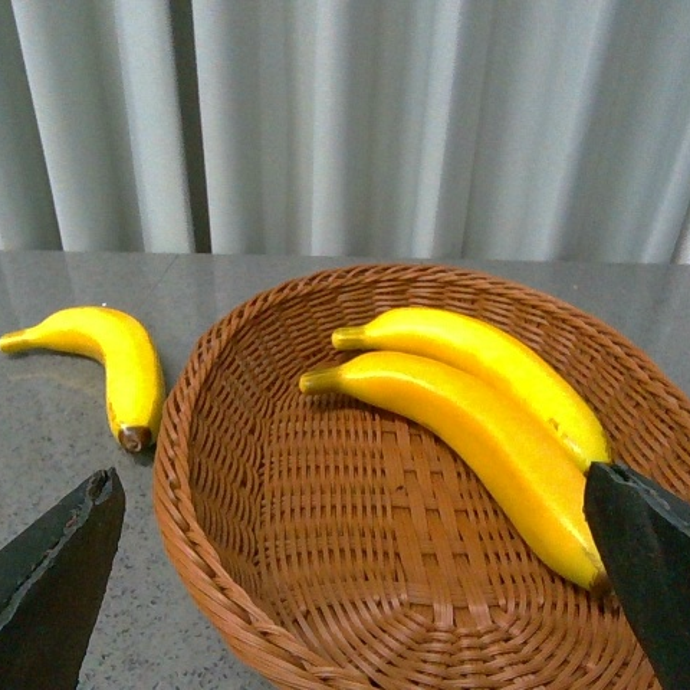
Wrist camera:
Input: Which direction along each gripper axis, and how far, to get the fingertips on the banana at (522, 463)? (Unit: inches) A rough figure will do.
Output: right: 4 inches / down: 5 inches / forward: 5 inches
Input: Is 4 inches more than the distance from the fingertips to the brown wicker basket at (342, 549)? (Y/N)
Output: N
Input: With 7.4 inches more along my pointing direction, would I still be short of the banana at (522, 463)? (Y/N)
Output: N
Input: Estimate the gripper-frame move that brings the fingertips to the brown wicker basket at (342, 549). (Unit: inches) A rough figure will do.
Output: right: 1 inch / down: 6 inches / forward: 4 inches
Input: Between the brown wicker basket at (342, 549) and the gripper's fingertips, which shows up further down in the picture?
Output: the brown wicker basket at (342, 549)
